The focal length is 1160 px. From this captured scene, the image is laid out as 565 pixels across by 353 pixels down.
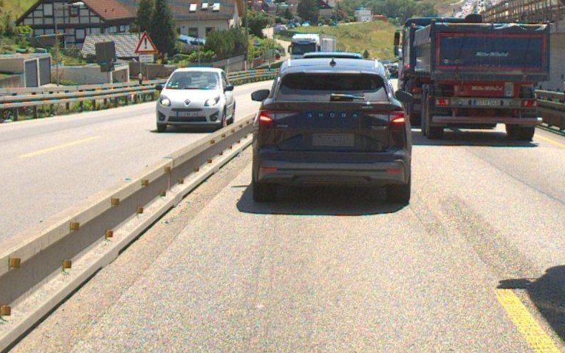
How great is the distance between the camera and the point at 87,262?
27.8ft

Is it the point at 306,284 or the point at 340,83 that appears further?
the point at 340,83

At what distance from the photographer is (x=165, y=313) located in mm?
7398

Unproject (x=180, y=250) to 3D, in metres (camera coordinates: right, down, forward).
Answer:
(-0.85, 0.59, 9.88)

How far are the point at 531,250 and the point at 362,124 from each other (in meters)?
2.91

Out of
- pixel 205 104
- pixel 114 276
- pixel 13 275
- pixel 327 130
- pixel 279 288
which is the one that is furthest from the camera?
pixel 205 104

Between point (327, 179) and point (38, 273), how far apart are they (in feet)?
17.8

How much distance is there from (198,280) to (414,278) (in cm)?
161

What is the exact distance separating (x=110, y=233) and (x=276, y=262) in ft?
4.36

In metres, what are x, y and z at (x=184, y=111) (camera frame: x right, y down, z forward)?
(-2.39, -1.52, 28.41)

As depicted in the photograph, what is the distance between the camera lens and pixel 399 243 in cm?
1026

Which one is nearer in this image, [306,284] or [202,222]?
[306,284]

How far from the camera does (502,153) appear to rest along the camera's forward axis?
21202 millimetres

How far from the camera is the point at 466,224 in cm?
1146

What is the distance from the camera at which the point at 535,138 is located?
25644mm

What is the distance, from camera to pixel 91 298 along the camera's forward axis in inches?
308

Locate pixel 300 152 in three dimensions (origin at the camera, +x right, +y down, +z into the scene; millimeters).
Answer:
(192, -244, 12285)

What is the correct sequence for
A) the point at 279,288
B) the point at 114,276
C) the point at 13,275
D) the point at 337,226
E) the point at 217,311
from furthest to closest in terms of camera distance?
the point at 337,226, the point at 114,276, the point at 279,288, the point at 217,311, the point at 13,275

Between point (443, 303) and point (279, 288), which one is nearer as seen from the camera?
point (443, 303)

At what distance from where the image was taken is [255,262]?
9188mm

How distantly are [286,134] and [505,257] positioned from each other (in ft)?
11.6

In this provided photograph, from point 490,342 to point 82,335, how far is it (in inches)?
92.3

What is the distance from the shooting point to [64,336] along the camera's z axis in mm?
6782
